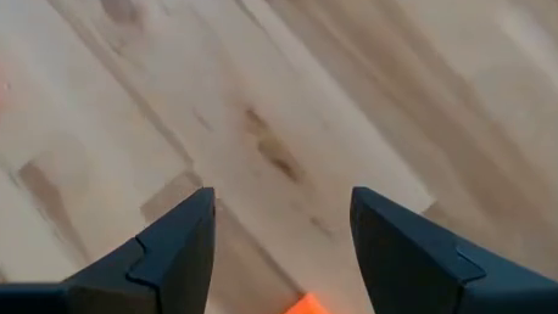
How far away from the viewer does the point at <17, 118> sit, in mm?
220 mm
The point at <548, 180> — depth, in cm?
22.2 cm
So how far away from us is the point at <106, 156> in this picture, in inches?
8.7 in
